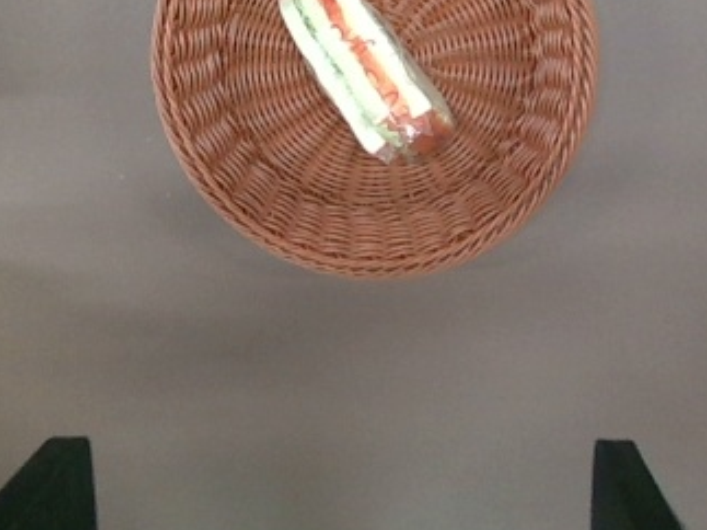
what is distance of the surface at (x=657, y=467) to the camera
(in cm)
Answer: ~69.3 cm
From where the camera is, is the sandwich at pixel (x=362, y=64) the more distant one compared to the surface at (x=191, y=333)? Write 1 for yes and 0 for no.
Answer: 0
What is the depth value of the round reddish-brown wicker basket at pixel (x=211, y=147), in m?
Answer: ~0.596 m
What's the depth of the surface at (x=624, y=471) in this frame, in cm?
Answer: ~13.3 cm
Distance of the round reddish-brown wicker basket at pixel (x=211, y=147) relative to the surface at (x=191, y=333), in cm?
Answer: ~16.4 cm
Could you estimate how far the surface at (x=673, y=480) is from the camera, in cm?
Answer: ~69.6 cm
